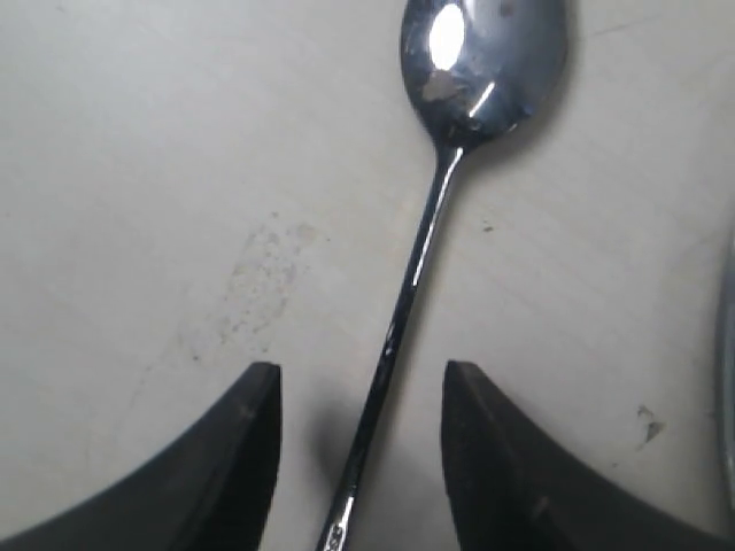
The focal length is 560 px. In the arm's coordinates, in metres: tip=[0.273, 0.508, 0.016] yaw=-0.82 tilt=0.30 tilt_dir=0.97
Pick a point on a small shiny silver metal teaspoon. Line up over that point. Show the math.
Small shiny silver metal teaspoon: pixel (419, 264)
Going straight down, the gripper lands at: (367, 377)
Error right in the image ~ 0.011 m
Error up in the image ~ 0.028 m
Image right, in the arm's axes = (cos(yaw), sin(yaw)) = (cos(-0.82), sin(-0.82)) = (0.682, -0.731)
Image up, in the arm's axes = (-sin(yaw), cos(yaw)) = (0.731, 0.682)
Move = error right * image right + error up * image up = 0.011 * (0.682, -0.731) + 0.028 * (0.731, 0.682) = (0.028, 0.011) m
Target = tip + move = (0.273, 0.508) + (0.028, 0.011) = (0.301, 0.519) m
Distance to move = sqrt(0.028**2 + 0.011**2) = 0.030 m
Lined up already (within 0.02 m)? 0.030 >= 0.02, so no
